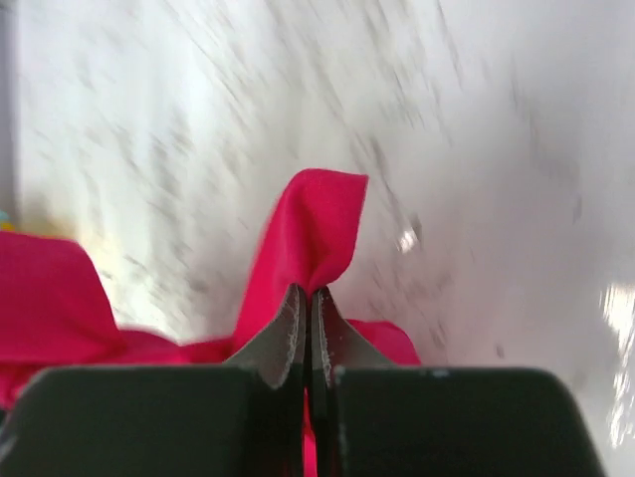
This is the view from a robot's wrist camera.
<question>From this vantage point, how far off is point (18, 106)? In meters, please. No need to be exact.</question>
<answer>It's about 0.60 meters away.</answer>
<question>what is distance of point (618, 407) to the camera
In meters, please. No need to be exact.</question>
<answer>About 0.21 meters.</answer>
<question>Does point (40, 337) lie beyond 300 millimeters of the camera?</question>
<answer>No.</answer>
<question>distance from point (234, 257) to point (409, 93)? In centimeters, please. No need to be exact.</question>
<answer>My estimate is 21 centimeters.</answer>
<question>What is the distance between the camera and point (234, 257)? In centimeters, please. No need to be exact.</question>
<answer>Estimated at 36 centimeters.</answer>
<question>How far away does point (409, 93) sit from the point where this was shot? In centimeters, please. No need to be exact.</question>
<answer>It's roughly 26 centimeters from the lens.</answer>
